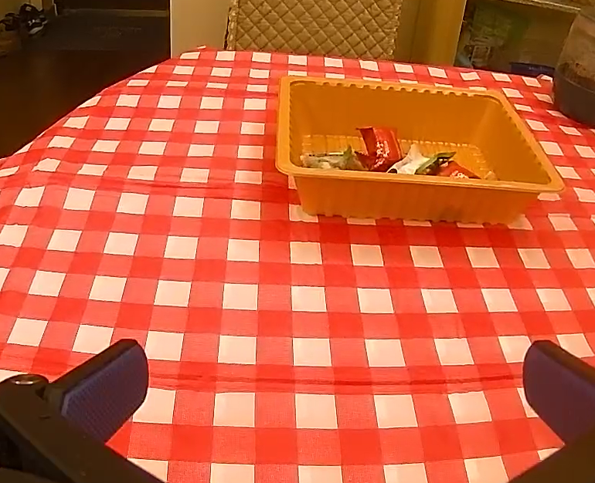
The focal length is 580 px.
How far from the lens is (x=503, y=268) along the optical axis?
0.52m

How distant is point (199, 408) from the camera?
0.38 metres

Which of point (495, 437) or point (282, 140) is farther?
point (282, 140)

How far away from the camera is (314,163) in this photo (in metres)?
0.59

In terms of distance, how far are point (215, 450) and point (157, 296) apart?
151mm

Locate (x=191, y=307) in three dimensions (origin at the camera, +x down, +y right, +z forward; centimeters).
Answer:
(5.3, -8.6, 45.8)

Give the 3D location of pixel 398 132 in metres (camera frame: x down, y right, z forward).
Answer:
(-0.132, 0.121, 0.682)

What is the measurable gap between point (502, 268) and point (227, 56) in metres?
0.55

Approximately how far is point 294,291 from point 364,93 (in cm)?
29.1

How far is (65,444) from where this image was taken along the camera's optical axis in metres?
0.08

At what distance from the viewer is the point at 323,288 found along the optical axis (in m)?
0.49

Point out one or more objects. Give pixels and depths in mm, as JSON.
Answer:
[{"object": "desk", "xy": [321, 288], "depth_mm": 486}, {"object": "orange tray", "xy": [421, 202], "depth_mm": 540}]

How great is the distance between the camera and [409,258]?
0.52 metres

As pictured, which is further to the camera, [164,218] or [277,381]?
[164,218]

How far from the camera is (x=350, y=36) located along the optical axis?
1411 mm

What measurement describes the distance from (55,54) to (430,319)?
2838 millimetres

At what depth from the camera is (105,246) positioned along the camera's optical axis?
50.4 centimetres

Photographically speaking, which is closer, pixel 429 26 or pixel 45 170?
pixel 45 170
